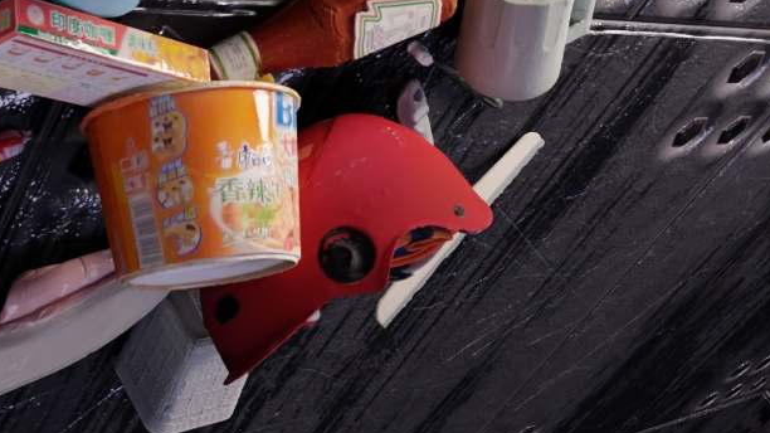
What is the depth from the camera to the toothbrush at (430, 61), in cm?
98.1
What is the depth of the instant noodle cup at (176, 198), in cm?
76.5
